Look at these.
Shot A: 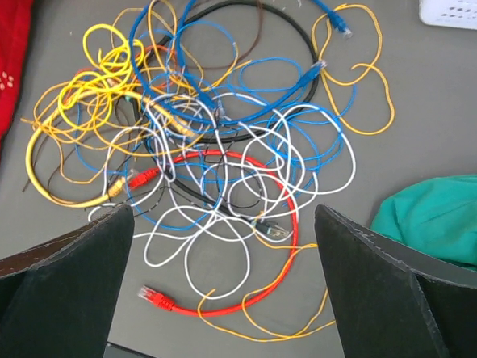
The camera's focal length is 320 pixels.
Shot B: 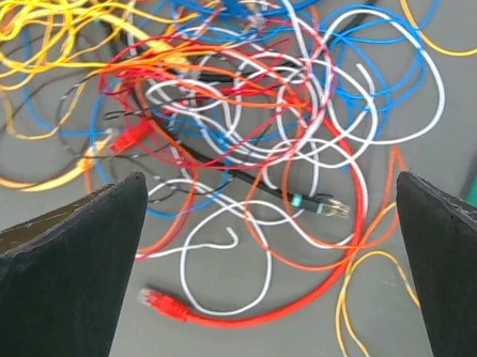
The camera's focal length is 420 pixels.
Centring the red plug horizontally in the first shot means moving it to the right.
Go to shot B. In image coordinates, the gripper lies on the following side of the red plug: right.
